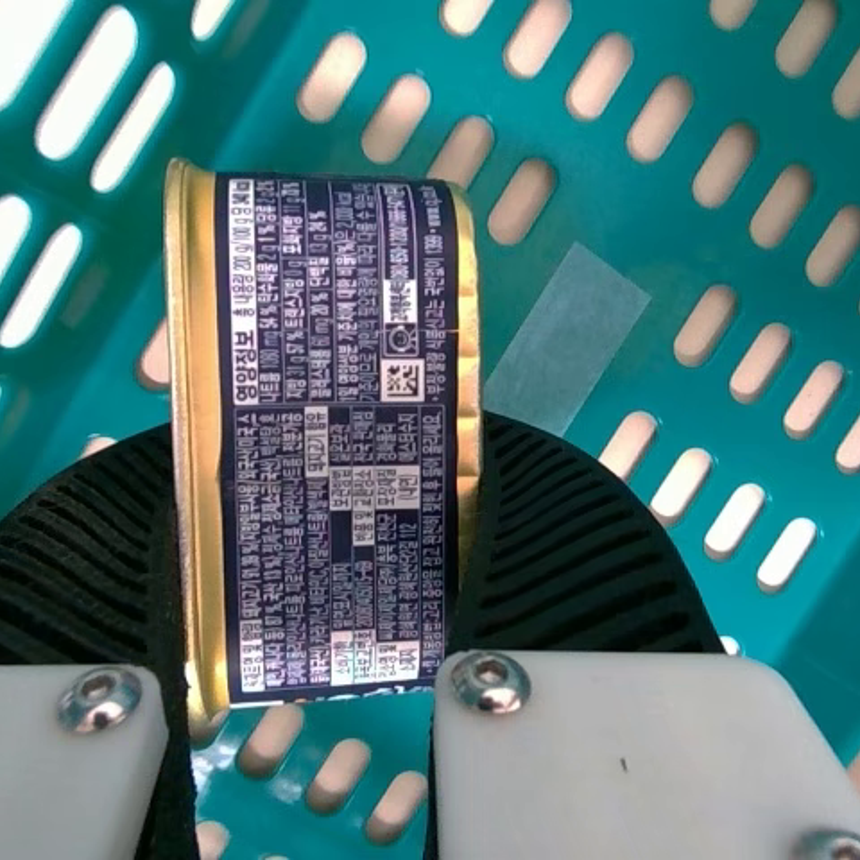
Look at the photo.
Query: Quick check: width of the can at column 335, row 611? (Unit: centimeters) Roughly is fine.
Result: 5cm.
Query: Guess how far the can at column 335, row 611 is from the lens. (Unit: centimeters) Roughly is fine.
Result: 11cm.
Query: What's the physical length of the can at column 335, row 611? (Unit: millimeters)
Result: 80mm.
